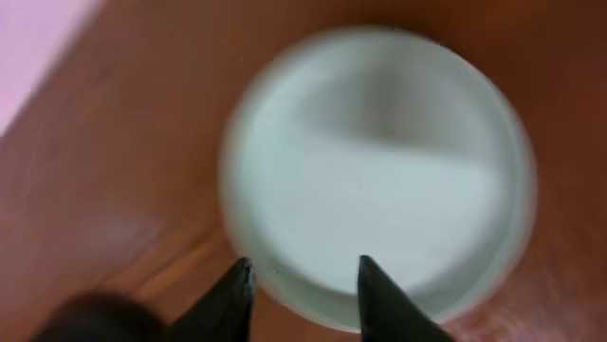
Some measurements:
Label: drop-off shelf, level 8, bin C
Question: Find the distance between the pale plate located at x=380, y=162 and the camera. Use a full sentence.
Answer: The distance between the camera and the pale plate located at x=380, y=162 comes out to 8.4 in.

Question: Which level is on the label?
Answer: Level 8

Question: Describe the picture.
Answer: A blurry view shows a pale round plate on a brown surface, with dark gripper tips at the bottom edge.

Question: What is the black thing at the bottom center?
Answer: It looks like the two dark tips of a gripper.

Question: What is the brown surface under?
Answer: Plate

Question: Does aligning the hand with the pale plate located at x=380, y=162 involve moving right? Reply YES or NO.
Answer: YES

